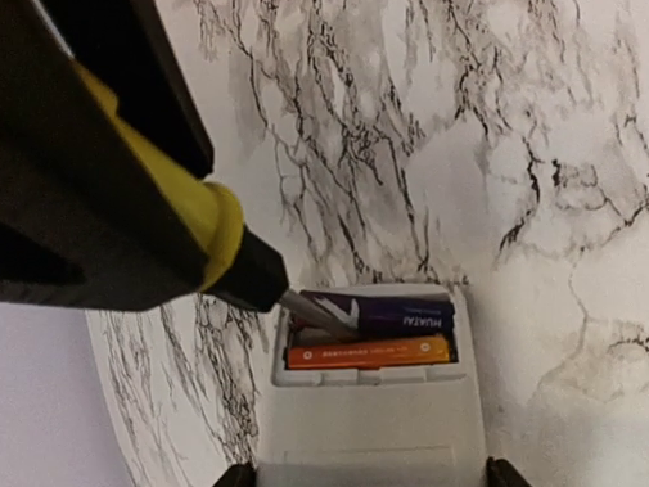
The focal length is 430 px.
Please report the distance between the lens and point (524, 469). (Unit: m) -> 0.112 m
distance from camera to the white remote control near (369, 456)? (Unit: m) -> 0.087 m
Which of the two, point (18, 449) or point (620, 127), is further from the camera? -> point (18, 449)
Which sits further from the lens, point (539, 17) or point (37, 465)? -> point (37, 465)
What's the z-distance of point (600, 27) from the camera? (Unit: m) -> 0.085 m
distance from camera to point (462, 356)? (Unit: m) -> 0.103 m
